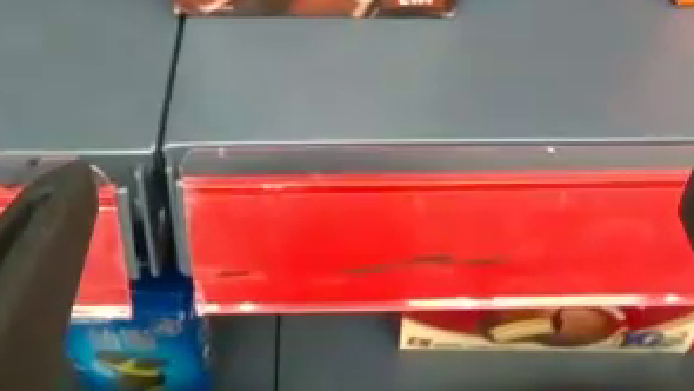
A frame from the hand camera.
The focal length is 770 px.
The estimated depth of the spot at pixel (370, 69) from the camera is 22.9 cm.
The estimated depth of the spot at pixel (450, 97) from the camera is 22.1 cm.
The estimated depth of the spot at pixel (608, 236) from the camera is 21.1 cm.
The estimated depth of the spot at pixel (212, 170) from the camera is 20.2 cm.
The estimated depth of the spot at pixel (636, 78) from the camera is 22.5 cm.
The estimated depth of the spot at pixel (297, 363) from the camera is 60.8 cm.
